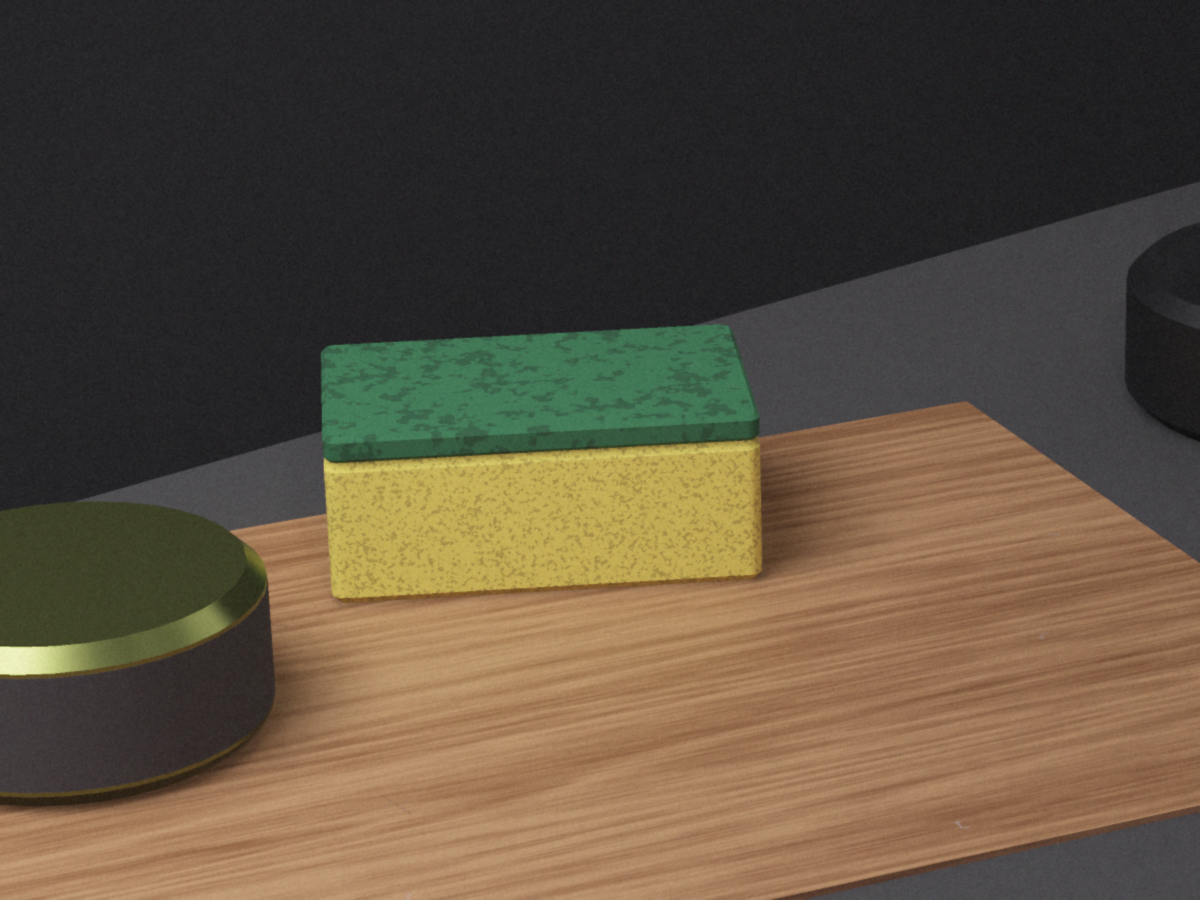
width across the sponge ... 97 mm.
viewer distance to the sponge ... 851 mm.
